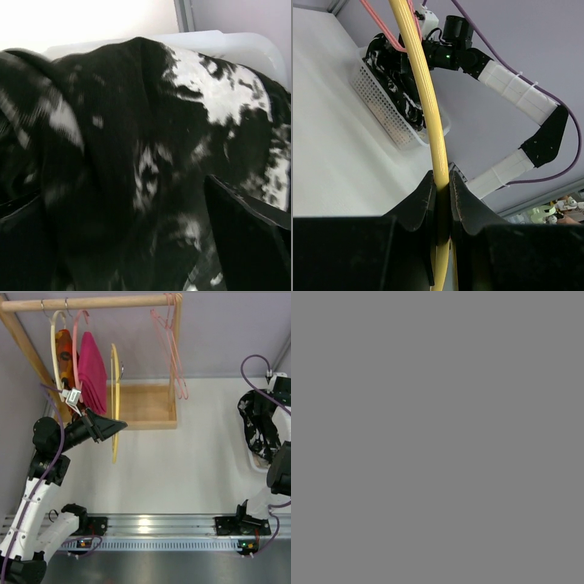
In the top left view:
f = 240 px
[request] How far should the hand move laterally to line up with the trousers at (150, 121)? Report lengths in centimetres.
[reply] Right by 0.8 cm.
[request] distance from camera to the trousers at (150, 121)? Report lengths in centimetres.
[reply] Around 14.9 cm.
